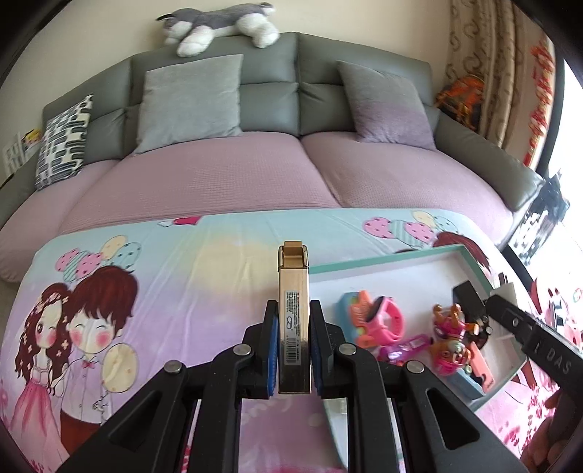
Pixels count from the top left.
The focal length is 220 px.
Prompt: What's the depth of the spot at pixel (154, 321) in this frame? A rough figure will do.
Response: 9 inches.

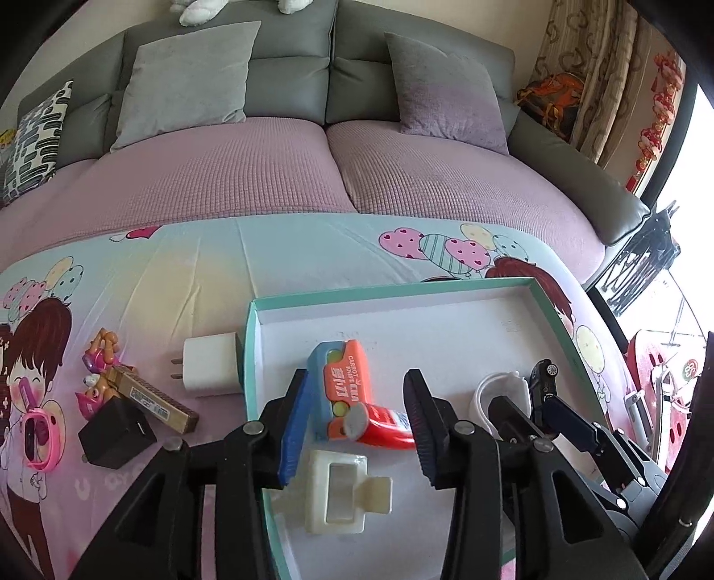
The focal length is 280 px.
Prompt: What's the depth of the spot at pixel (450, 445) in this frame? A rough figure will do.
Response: 3 inches.

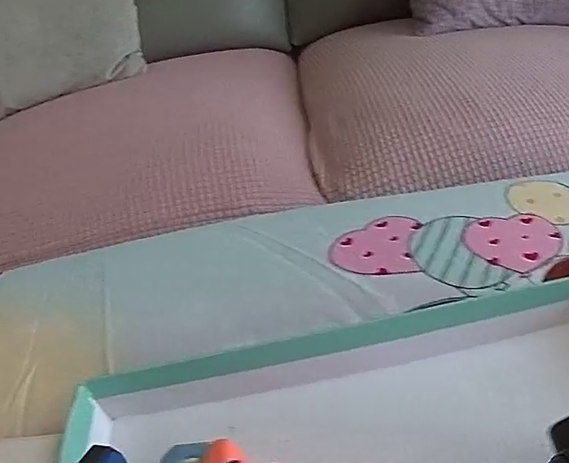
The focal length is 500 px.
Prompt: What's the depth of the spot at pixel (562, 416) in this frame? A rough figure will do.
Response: 7 inches.

